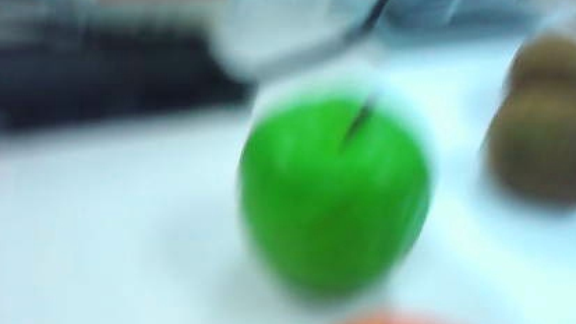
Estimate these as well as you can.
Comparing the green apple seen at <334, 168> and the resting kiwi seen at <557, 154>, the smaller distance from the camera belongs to the green apple.
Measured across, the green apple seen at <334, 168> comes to seventy-three millimetres.
